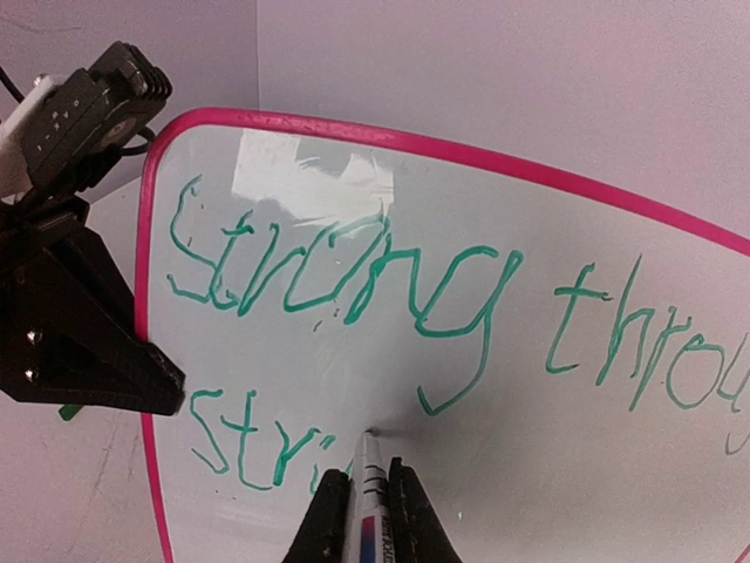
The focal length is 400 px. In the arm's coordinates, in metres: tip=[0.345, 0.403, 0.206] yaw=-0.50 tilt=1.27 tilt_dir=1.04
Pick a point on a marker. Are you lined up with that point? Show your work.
Marker: pixel (365, 452)
Spot straight below the gripper: (375, 484)
Gap right in the image ≈ -0.002 m
Gap up in the image ≈ 0.014 m
Image right, in the arm's axes = (cos(yaw), sin(yaw)) = (cos(-0.50), sin(-0.50)) = (0.878, -0.479)
Image up, in the arm's axes = (-sin(yaw), cos(yaw)) = (0.479, 0.878)
Move = gap right × image right + gap up × image up = -0.002 × (0.878, -0.479) + 0.014 × (0.479, 0.878) = (0.005, 0.013) m
Target = tip + move = (0.345, 0.403) + (0.005, 0.013) = (0.350, 0.416) m
Length of the move = √(0.005² + 0.013²) = 0.014 m
Lined up (within 0.02 m)? 0.014 < 0.02, so yes
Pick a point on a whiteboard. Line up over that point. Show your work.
Whiteboard: pixel (609, 469)
Spot straight below the gripper: (375, 484)
Gap right in the image ≈ 0.099 m
Gap up in the image ≈ 0.009 m
Image right, in the arm's axes = (cos(yaw), sin(yaw)) = (cos(-0.50), sin(-0.50)) = (0.878, -0.479)
Image up, in the arm's axes = (-sin(yaw), cos(yaw)) = (0.479, 0.878)
Move = gap right × image right + gap up × image up = 0.099 × (0.878, -0.479) + 0.009 × (0.479, 0.878) = (0.091, -0.040) m
Target = tip + move = (0.345, 0.403) + (0.091, -0.040) = (0.436, 0.363) m
Length of the move = √(0.091² + (-0.040)²) = 0.099 m
Lined up already (within 0.02 m)? 0.099 ≥ 0.02, so no
